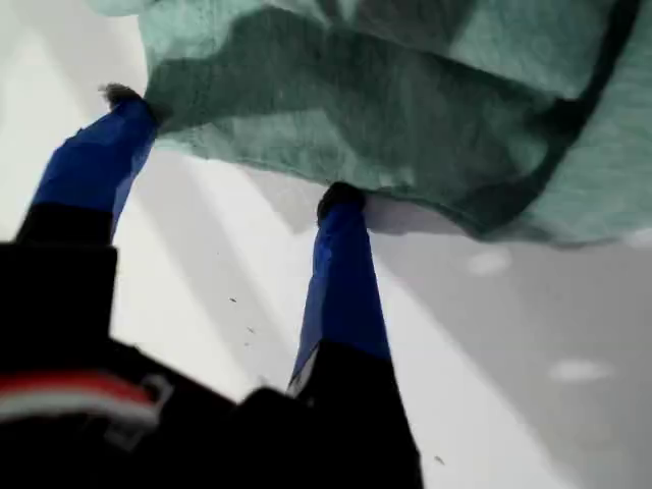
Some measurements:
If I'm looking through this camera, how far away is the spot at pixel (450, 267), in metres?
0.169

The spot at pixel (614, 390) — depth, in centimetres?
16.5

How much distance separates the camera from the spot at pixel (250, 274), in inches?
8.8

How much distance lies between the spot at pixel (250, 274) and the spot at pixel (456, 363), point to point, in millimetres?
95

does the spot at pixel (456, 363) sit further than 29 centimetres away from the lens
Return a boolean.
False

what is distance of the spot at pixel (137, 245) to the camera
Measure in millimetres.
254

